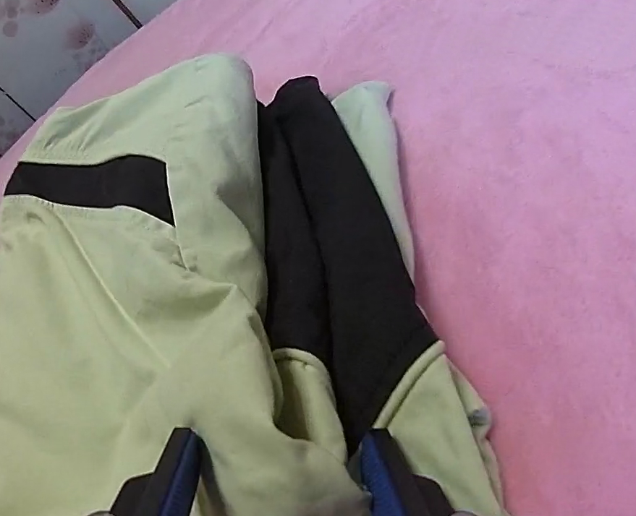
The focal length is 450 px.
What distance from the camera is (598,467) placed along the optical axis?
0.093 m

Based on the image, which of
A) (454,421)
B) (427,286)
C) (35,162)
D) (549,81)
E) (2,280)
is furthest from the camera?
(35,162)

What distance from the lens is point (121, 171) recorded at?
210mm

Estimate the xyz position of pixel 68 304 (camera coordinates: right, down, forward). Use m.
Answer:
(-0.118, 0.019, 0.186)

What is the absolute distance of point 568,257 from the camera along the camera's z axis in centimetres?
13.3

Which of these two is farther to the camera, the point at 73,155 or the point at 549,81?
the point at 73,155

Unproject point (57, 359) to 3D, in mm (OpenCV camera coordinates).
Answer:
(-120, 44, 175)

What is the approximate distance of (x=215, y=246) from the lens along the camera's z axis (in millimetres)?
157

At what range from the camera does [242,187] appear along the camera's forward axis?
180mm

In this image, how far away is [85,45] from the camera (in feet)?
5.348

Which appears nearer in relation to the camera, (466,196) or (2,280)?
(466,196)

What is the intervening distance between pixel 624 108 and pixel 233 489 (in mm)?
212

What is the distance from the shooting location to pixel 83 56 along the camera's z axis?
166.1 centimetres

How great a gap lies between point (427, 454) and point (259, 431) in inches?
1.84

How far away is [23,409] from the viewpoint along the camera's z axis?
0.553 ft

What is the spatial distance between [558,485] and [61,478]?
186mm

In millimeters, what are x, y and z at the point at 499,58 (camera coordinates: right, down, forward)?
(102, -114, 215)

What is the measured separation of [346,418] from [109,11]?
204.6cm

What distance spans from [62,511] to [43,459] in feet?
0.089

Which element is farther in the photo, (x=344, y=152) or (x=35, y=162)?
(x=35, y=162)

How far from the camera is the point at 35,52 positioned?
1560 mm

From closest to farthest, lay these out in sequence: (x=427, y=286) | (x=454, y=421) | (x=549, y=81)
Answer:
1. (x=454, y=421)
2. (x=427, y=286)
3. (x=549, y=81)

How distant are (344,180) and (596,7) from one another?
21.6 cm
